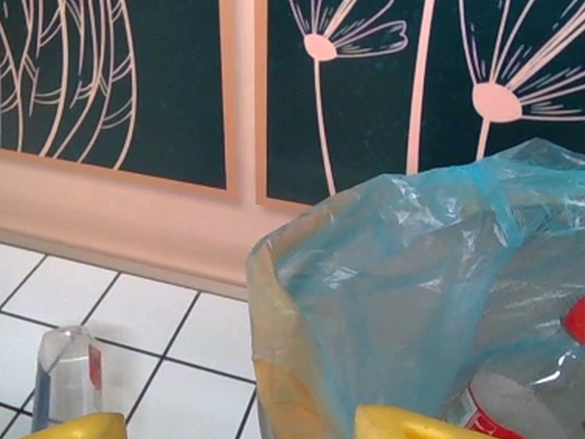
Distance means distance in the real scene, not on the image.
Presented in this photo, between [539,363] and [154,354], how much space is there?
14.31 inches

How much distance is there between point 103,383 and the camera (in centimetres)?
57.1

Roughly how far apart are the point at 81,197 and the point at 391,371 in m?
0.49

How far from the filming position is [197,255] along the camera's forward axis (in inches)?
27.65

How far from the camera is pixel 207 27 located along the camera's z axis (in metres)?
0.54

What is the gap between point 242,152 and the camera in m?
0.60

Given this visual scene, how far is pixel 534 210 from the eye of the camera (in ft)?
1.09

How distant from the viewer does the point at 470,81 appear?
50.5 centimetres

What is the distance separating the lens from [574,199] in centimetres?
33.8

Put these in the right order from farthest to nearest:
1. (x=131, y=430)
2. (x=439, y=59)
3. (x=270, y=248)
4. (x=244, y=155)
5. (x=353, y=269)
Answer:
(x=244, y=155)
(x=131, y=430)
(x=439, y=59)
(x=353, y=269)
(x=270, y=248)

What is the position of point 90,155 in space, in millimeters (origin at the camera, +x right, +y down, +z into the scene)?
(-224, -71, 660)

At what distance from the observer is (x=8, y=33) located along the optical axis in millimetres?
593

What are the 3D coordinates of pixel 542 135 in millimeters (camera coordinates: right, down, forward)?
(200, -68, 517)

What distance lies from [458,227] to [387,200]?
4.1 cm

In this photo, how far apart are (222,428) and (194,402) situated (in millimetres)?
38

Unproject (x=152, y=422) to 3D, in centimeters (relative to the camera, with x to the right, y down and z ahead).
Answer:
(-12.5, 18.3, 54.1)

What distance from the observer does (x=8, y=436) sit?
20.49 inches

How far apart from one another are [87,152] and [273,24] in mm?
269

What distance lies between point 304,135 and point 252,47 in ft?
0.31

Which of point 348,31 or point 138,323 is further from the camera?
point 138,323

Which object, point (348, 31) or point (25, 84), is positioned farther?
point (25, 84)

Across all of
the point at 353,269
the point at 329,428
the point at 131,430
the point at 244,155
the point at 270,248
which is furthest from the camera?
the point at 244,155

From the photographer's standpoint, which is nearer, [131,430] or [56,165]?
[131,430]
